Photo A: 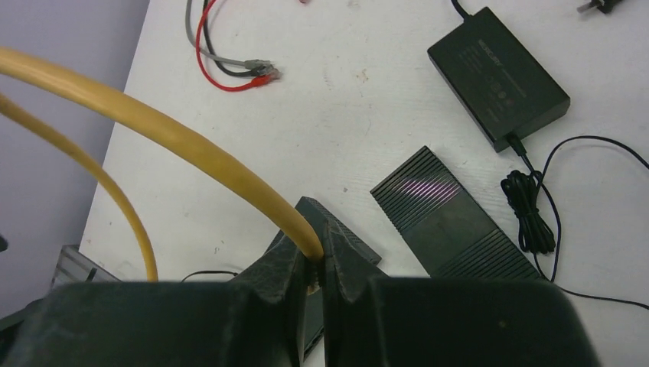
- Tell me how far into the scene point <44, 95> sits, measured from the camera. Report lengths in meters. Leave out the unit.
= 0.579
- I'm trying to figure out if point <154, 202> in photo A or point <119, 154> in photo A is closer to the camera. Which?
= point <154, 202> in photo A
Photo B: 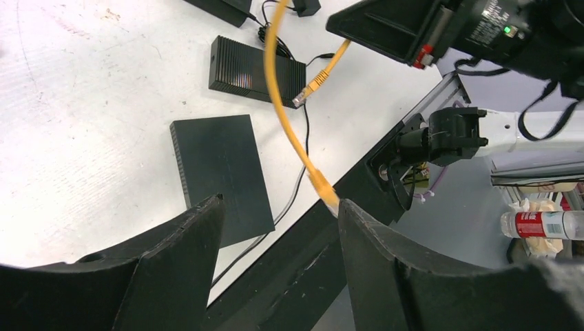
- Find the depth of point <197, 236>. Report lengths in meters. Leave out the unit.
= 0.110
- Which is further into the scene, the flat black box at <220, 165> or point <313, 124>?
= point <313, 124>
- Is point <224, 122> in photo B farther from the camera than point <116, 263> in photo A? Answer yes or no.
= no
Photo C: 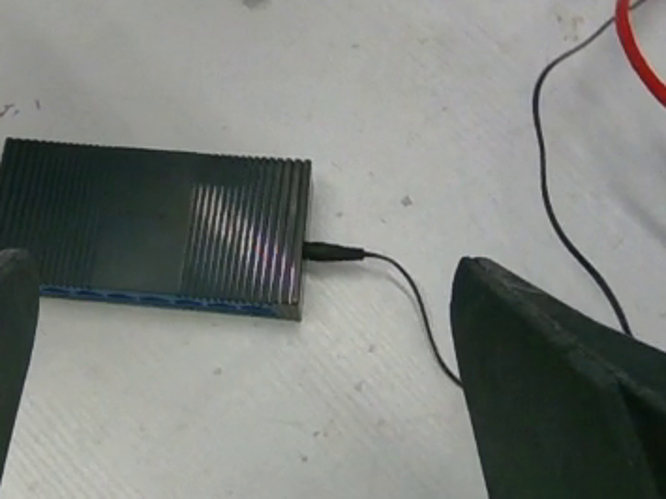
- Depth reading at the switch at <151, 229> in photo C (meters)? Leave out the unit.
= 0.344
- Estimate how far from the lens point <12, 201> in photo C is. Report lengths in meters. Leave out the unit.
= 0.345
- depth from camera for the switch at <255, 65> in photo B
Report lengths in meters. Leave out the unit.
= 0.409
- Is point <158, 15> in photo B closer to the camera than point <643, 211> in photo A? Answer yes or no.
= no
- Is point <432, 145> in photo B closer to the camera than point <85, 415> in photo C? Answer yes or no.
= no
